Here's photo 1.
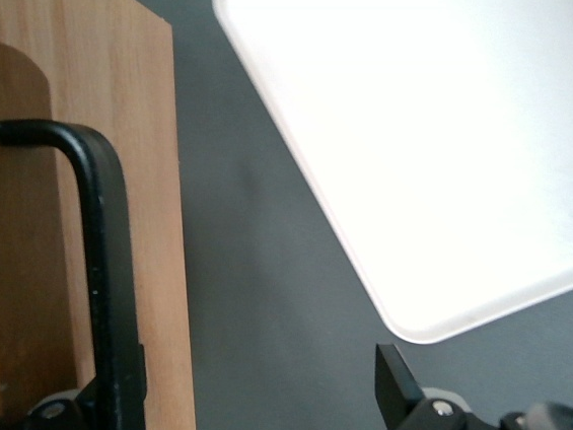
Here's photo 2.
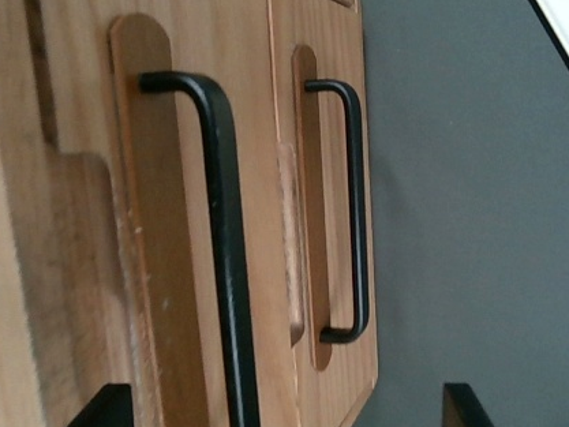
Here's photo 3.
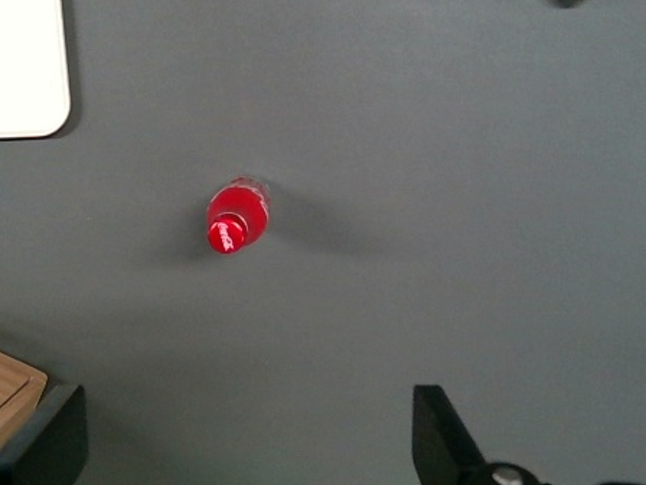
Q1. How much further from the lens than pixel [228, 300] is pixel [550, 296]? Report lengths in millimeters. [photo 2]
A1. 215 mm, approximately.

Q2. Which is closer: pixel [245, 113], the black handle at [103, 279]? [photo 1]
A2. Pretty sure it's the black handle at [103, 279].

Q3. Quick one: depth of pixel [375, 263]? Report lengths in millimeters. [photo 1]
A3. That's 363 mm.

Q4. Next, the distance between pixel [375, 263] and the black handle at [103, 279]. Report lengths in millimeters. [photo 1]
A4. Just about 296 mm.

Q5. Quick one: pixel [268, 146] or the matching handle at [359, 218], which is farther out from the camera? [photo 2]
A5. Farther: the matching handle at [359, 218]

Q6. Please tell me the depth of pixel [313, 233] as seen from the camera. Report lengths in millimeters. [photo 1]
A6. It's roughly 376 mm from the lens.

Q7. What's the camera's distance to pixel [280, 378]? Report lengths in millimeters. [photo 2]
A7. About 298 mm.

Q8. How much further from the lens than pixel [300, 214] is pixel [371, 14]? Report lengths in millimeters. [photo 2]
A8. Roughly 107 mm farther from the camera.

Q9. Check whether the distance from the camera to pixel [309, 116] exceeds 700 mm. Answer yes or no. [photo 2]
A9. no

